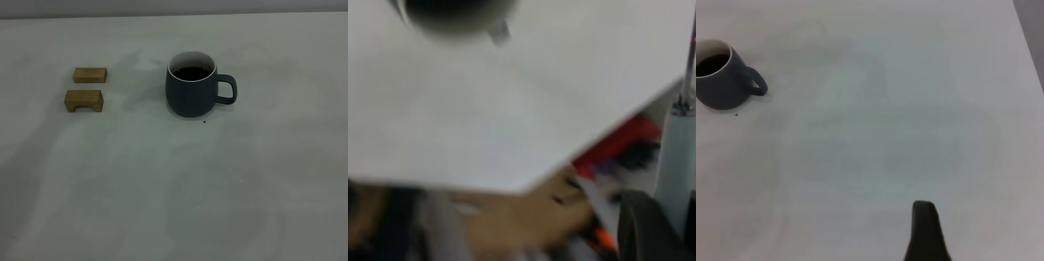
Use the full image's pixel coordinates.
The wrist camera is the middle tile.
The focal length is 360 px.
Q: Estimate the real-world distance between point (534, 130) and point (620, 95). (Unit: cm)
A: About 16.6 centimeters apart.
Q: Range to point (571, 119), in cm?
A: It's roughly 63.1 centimeters from the lens.
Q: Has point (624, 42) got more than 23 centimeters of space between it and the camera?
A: Yes
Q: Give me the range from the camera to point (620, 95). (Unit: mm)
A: Roughly 634 millimeters.
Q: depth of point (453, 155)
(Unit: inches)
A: Approximately 22.6 inches.
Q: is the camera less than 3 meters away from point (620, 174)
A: Yes
